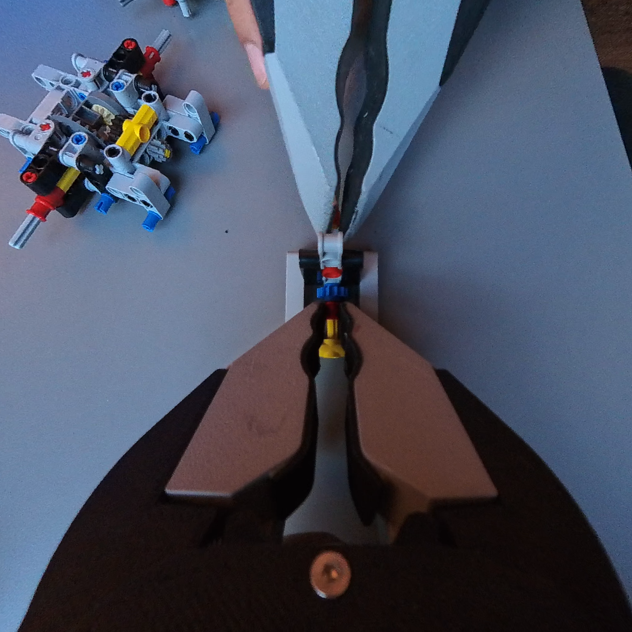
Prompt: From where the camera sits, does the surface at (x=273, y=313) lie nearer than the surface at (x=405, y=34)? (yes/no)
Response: No.

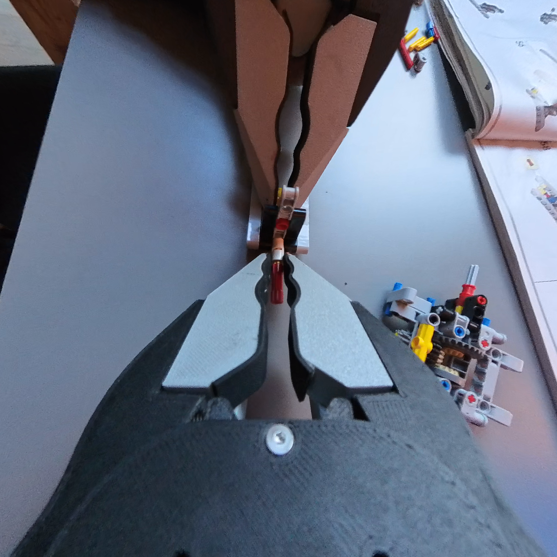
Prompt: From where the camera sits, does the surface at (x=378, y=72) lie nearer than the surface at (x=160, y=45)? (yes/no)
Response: Yes.

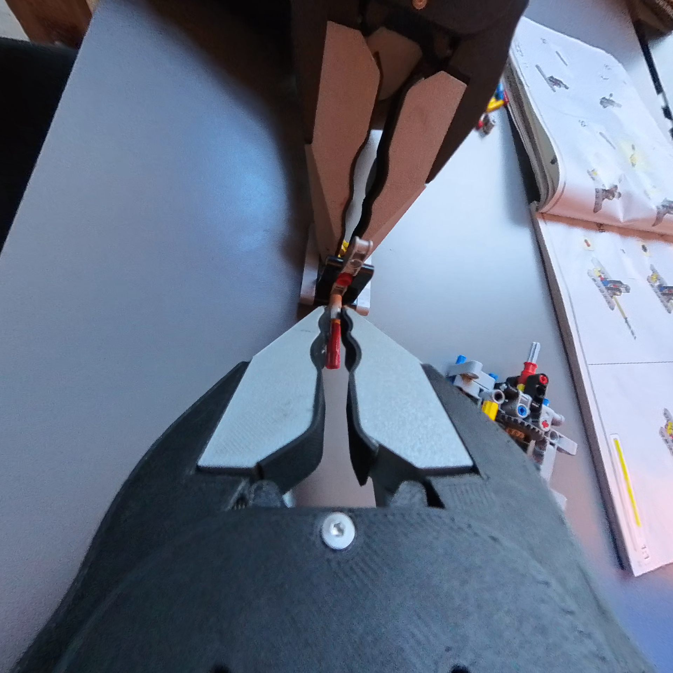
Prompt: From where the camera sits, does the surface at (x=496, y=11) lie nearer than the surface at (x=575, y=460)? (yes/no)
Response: Yes.

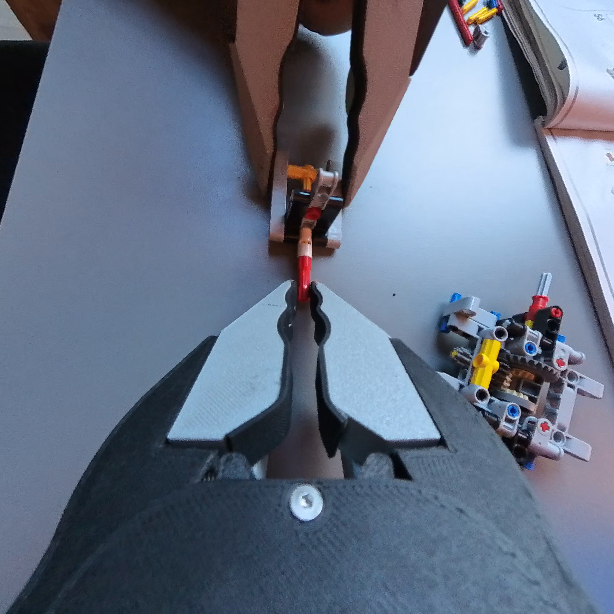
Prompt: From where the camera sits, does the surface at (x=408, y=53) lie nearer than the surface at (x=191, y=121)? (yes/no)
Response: Yes.

